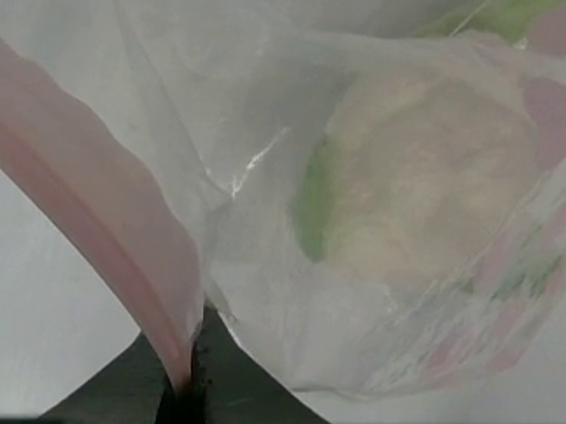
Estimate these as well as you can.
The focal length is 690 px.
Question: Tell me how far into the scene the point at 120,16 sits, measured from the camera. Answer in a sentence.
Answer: It's 31.9 centimeters away.

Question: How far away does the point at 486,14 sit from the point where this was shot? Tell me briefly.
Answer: 34.6 centimeters from the camera.

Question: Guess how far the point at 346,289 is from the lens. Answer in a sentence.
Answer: The camera is 35.8 centimeters from the point at 346,289.

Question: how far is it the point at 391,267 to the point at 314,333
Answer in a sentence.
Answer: It's about 5.8 centimeters.

